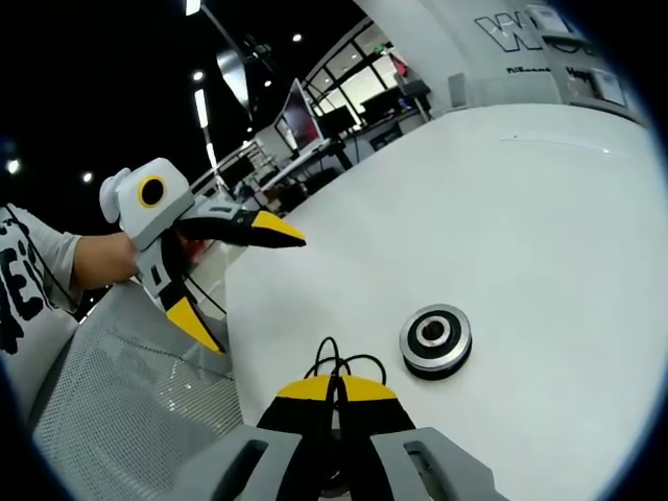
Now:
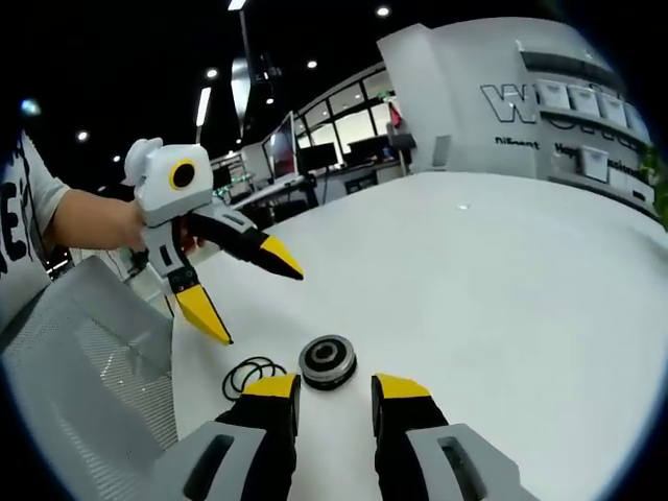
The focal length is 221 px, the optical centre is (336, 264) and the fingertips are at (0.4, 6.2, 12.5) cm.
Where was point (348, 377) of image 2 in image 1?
[464, 360]
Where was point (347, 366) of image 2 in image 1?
[464, 347]
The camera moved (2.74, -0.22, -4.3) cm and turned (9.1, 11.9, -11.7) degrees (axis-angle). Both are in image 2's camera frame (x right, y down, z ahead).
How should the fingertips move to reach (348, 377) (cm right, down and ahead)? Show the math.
Match in image 1: (464, 360)
Lens distortion: too large to triangulate
Depth by eye: about 14.1 cm
Right of the camera: about 0.9 cm
Down from the camera: about 7.9 cm
Offset = (right, down, depth) - fingertips = (0.9, 7.9, 14.1) - (0.4, 6.2, 12.5) = (0.5, 1.7, 1.6) cm
Between the fingers? no
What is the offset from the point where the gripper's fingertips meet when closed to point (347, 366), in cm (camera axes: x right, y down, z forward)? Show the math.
Match in image 1: (464, 347)
Lens distortion: too large to triangulate
Depth by eye: about 13.9 cm
Right of the camera: about 0.7 cm
Down from the camera: about 7.0 cm
Offset = (right, down, depth) - fingertips = (0.7, 7.0, 13.9) - (0.4, 6.2, 12.5) = (0.3, 0.8, 1.4) cm
Between the fingers? maybe
